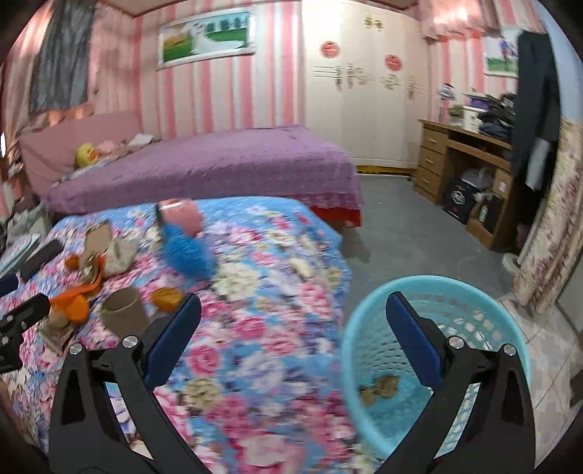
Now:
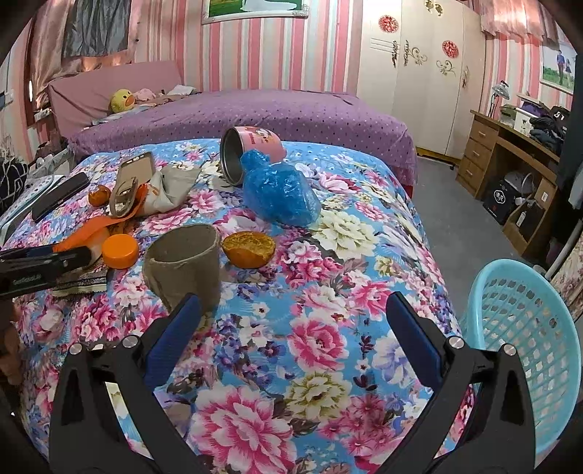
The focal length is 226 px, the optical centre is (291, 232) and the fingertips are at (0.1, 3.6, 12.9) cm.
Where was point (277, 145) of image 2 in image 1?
[191, 213]
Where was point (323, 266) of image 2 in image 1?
[217, 307]
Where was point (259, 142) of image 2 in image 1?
[175, 214]
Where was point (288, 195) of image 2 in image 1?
[189, 259]
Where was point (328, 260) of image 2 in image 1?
[221, 302]
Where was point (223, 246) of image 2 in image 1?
[152, 298]
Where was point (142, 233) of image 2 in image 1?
[104, 291]
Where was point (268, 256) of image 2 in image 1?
[178, 303]
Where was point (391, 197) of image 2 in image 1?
[292, 239]
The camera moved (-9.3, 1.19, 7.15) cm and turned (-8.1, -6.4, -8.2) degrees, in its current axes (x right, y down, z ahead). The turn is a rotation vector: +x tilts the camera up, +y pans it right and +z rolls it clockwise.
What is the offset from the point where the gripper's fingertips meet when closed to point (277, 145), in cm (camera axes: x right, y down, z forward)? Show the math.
In image 1: (191, 213)
Lens distortion: too large to triangulate
Depth ≈ 28.0 cm
Right of the camera ≈ -1.8 cm
Down from the camera ≈ -11.3 cm
From the fingertips = (right, down, depth) - fingertips = (-1.8, -11.3, 28.0) - (0.1, 3.6, 12.9) = (-1.9, -14.9, 15.1) cm
Between the fingers? no
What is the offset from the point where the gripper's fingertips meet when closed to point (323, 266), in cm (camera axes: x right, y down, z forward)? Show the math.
In image 1: (217, 307)
Lens distortion: too large to triangulate
Depth ≈ 18.4 cm
Right of the camera = (x - centre x) · depth / focal length = (323 - 291) · 18.4 / 226 = 2.6 cm
Down from the camera = (y - centre y) · depth / focal length = (266 - 232) · 18.4 / 226 = 2.8 cm
From the fingertips = (right, down, depth) - fingertips = (2.6, 2.8, 18.4) - (0.1, 3.6, 12.9) = (2.5, -0.8, 5.5) cm
Between the fingers? no
